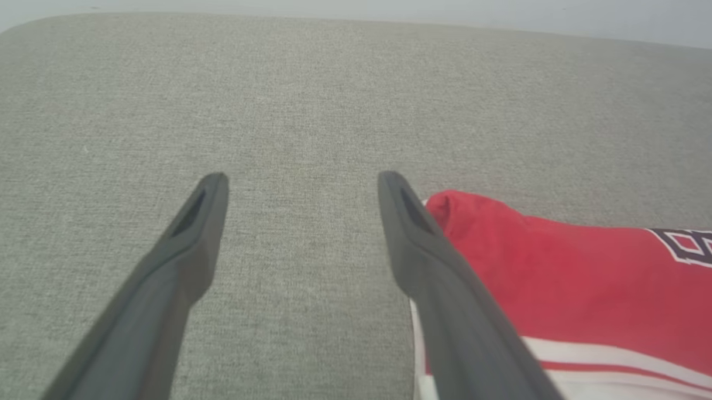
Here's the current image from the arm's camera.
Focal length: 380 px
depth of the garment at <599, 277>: 8 inches
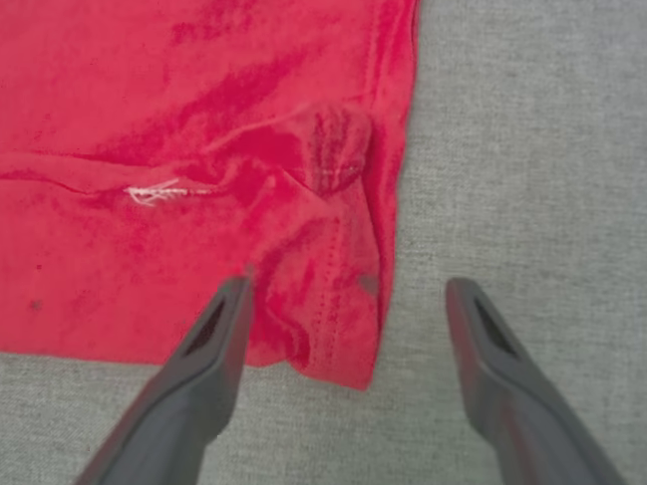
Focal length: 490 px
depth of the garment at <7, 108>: 7 inches
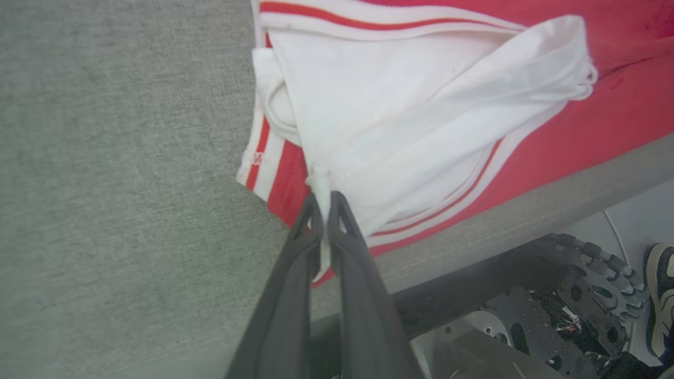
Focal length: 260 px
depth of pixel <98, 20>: 4 inches
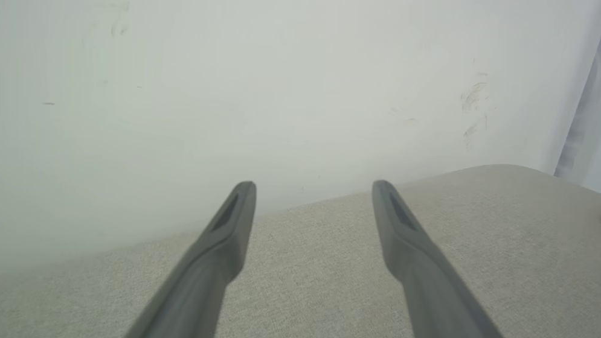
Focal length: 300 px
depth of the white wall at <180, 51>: 18 inches
